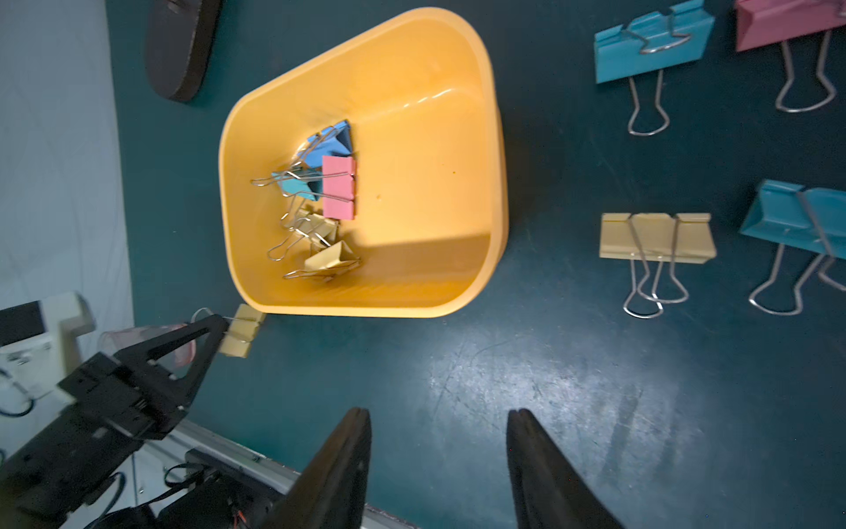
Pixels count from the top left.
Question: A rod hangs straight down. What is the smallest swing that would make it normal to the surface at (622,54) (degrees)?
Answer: about 44 deg

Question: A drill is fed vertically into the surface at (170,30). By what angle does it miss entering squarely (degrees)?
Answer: about 1 deg

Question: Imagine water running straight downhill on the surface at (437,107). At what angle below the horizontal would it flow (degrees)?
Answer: about 1 deg

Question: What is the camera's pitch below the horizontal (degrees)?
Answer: about 62 deg

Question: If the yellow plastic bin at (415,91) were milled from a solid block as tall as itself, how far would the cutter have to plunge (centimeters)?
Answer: about 6.6 centimeters

